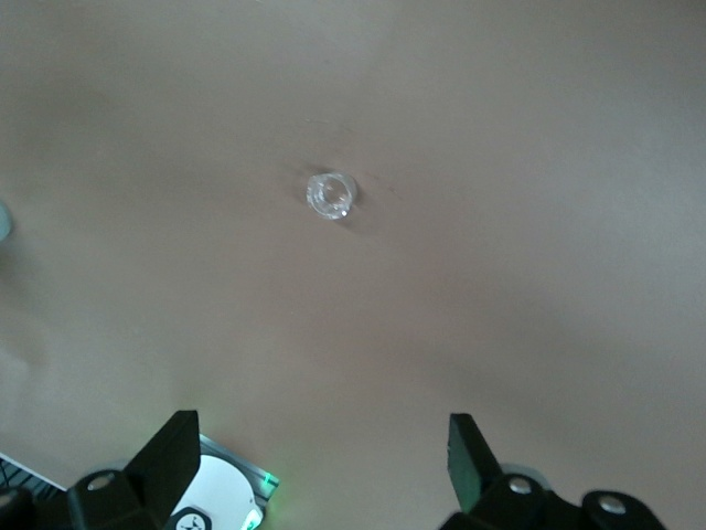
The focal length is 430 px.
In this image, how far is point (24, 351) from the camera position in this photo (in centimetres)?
66.9

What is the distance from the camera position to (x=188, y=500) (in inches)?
23.63

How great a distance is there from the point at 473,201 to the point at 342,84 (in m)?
0.201

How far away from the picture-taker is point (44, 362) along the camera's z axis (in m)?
0.671

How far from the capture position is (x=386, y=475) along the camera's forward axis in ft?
2.113

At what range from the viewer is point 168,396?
25.85 inches

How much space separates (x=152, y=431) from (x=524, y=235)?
63.3 cm

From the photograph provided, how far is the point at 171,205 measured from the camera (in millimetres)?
557

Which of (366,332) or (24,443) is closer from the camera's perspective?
(366,332)

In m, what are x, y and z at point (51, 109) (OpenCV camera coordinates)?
(-0.388, -0.200, 0.539)

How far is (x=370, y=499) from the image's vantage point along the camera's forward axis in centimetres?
66.4

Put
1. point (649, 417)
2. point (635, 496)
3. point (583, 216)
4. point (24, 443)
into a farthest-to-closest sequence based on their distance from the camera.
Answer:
point (24, 443) → point (635, 496) → point (649, 417) → point (583, 216)

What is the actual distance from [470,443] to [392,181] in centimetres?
41.0

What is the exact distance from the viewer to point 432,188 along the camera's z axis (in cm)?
50.2

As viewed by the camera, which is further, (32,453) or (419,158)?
(32,453)

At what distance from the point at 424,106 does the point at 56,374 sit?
0.685 m

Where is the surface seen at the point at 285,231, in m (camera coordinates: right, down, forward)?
(-0.090, -0.045, 0.545)

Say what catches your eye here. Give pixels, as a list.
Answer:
- glass [332, 195]
